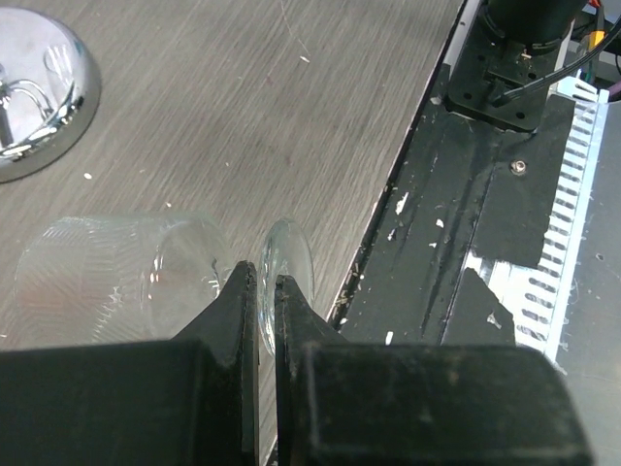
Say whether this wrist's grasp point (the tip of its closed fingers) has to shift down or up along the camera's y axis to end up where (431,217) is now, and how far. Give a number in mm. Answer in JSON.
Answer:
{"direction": "up", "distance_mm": 29}

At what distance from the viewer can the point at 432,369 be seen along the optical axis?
0.034 m

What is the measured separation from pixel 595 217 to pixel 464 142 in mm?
102

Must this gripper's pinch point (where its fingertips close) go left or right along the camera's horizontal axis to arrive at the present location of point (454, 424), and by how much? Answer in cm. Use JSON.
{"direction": "right", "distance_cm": 2.5}

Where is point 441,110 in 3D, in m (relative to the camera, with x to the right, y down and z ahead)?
(0.099, -0.093, 0.326)

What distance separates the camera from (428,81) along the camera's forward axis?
337mm

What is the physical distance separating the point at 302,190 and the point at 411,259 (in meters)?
0.087

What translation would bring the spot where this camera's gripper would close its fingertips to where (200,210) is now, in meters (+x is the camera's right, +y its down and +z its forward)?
(-0.061, -0.034, 0.133)

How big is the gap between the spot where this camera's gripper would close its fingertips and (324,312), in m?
0.121

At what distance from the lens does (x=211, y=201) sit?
11.17 inches

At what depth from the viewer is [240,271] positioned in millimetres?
144

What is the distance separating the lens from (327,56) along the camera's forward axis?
33.8cm

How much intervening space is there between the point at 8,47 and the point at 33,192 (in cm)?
11.6

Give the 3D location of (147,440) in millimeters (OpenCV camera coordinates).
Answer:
(-13, 16, 32)

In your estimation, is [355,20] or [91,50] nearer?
[91,50]

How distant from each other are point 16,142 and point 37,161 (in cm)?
1.7

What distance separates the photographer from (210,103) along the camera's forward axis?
31.3 centimetres

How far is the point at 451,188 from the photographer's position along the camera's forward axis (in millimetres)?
302

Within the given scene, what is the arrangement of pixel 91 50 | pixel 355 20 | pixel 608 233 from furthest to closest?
pixel 355 20 → pixel 91 50 → pixel 608 233

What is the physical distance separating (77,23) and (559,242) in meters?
0.403

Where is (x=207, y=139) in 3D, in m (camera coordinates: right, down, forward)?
(-0.076, -0.068, 0.301)

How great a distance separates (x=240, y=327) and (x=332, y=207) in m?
0.202

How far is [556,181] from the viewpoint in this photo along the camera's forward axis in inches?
12.18

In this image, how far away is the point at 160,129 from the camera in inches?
11.84

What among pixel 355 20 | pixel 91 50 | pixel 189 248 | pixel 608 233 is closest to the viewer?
pixel 189 248

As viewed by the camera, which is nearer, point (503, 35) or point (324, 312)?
point (324, 312)

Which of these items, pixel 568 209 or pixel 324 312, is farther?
pixel 568 209
